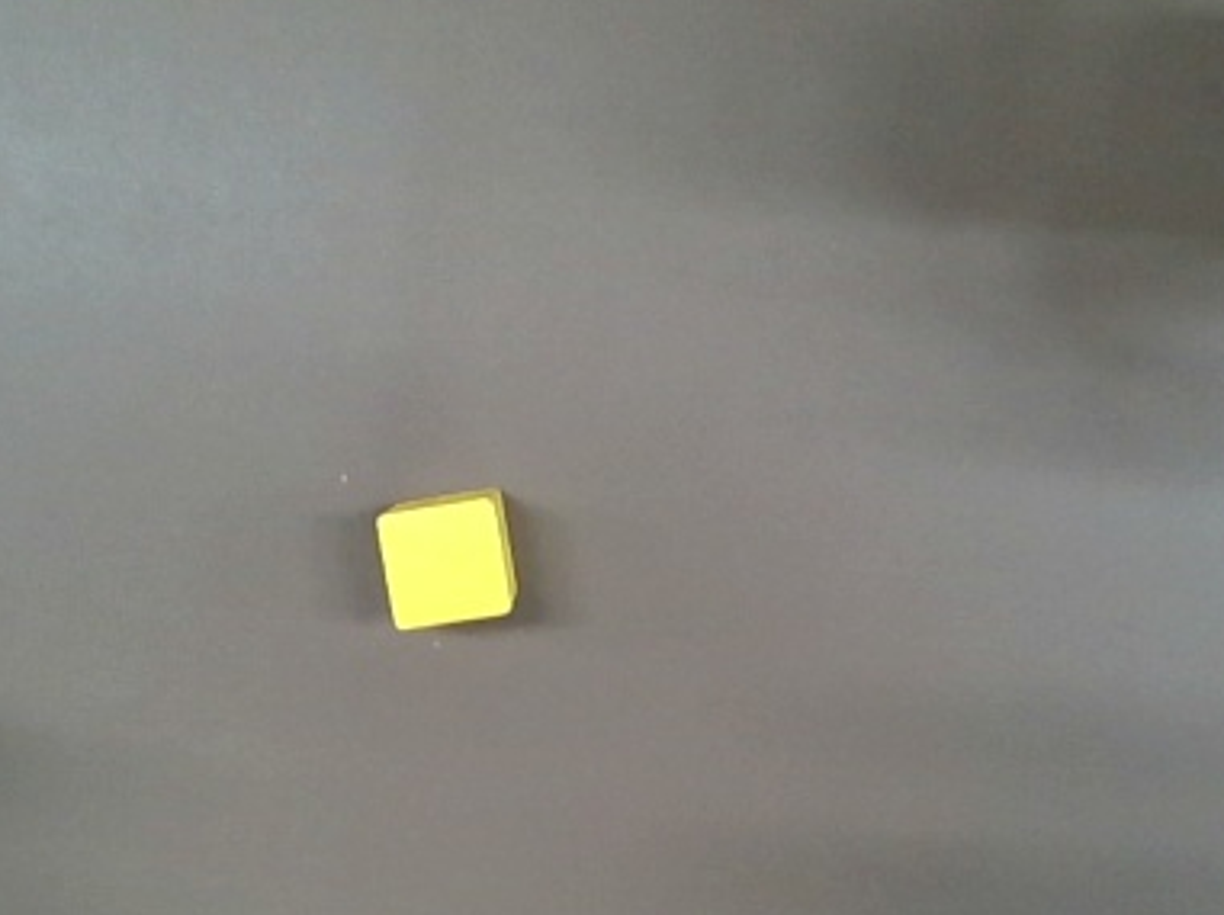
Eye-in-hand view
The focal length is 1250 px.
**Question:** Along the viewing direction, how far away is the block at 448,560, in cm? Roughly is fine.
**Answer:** Roughly 51 centimeters from the viewpoint.

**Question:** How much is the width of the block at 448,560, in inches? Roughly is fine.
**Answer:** About 2 inches across.

